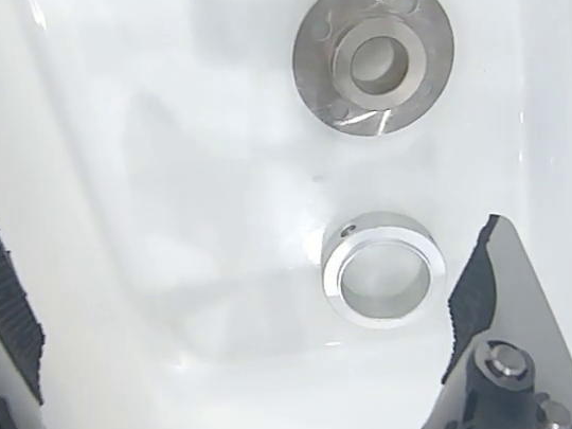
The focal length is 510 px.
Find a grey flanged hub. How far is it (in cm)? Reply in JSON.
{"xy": [376, 40], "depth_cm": 16.4}
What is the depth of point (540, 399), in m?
0.079
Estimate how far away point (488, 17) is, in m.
0.176
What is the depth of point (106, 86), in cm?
20.0
